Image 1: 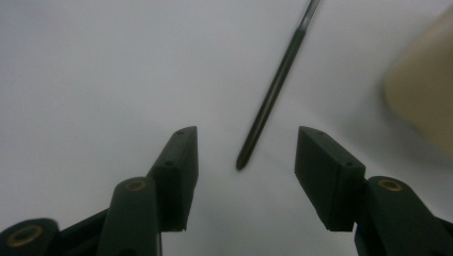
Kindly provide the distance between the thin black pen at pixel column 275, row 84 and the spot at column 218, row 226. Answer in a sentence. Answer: That's roughly 3.9 inches.
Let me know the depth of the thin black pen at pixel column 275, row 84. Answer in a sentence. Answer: It's roughly 6.2 inches from the lens.
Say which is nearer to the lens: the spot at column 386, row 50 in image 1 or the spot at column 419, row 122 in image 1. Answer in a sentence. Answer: The spot at column 419, row 122 in image 1 is the nearer one.
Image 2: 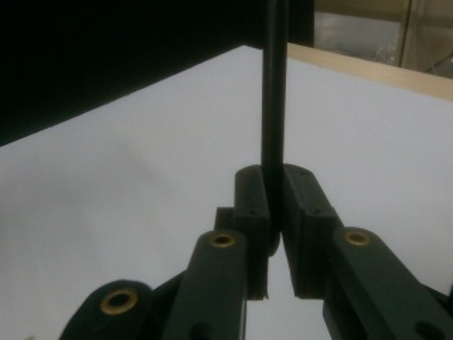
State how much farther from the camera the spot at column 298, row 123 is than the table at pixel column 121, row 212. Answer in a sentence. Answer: The spot at column 298, row 123 is farther by 2.4 inches.
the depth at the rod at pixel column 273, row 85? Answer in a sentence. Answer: I'd estimate 3.0 inches.
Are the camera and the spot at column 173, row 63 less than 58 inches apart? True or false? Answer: true
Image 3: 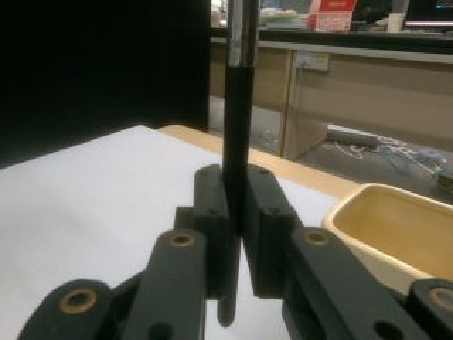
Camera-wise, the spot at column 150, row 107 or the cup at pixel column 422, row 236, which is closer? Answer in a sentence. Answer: It looks like the cup at pixel column 422, row 236 is nearer.
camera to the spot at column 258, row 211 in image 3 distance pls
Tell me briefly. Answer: About 3.1 inches.
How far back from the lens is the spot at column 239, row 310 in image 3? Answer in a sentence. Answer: It's 10.2 inches away.
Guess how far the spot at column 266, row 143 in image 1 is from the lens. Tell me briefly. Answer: Looks like 6.0 inches.
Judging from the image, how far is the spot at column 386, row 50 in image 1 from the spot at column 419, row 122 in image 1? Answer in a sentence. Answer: My estimate is 2.2 inches.
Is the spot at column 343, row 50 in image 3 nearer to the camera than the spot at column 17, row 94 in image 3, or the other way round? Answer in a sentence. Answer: That would be the spot at column 17, row 94 in image 3.
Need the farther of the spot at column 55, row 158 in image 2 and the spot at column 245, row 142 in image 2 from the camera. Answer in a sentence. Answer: The spot at column 55, row 158 in image 2 is the farther one.
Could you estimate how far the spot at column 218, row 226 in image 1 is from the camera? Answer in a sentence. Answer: That's 5.8 inches.
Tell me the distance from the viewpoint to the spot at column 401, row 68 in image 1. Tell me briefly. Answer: Approximately 5.0 inches.
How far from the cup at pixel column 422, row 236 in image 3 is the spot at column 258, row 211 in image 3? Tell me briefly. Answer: 7.8 inches or so.
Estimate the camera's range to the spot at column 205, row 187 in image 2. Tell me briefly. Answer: Approximately 11.9 inches.
